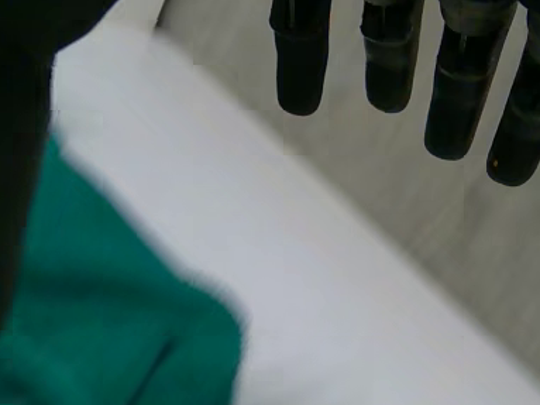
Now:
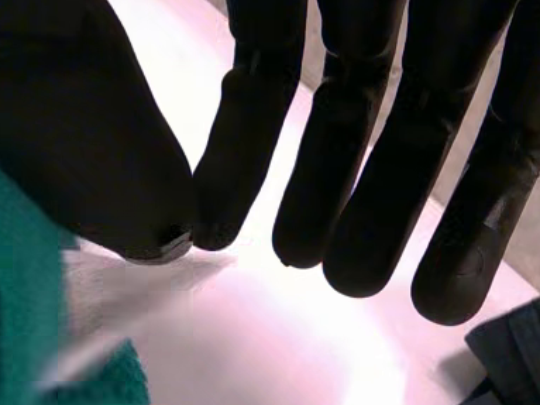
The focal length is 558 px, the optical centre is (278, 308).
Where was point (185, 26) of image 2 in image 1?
[375, 310]
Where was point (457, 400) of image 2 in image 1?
out of view
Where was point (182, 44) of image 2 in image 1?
[374, 347]
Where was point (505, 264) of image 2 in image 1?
out of view
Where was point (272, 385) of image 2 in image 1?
out of view
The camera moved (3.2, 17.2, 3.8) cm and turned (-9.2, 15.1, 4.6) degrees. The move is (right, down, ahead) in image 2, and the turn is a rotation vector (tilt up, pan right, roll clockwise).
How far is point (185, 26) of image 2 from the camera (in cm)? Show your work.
Same point in image 1: (375, 310)
Lens distortion: small
Without the rotation = (375, 310) rotated by (9.2, -15.1, -4.6) degrees = (223, 218)
Shift in y = 218 - 26 = 192 px
Pixels from centre = 218 - 308 = -90 px
Depth = (focal length * move down - pixels from centre * move ahead) / shift = (558 * 17.2 - (-90) * 3.8) / 192 = (9597.6 - (-342)) / 192 = 9939.6 / 192 = 51.8 cm
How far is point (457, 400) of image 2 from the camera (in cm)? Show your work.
Same point in image 1: out of view, so can't triangulate
Depth ~ 30.2 cm
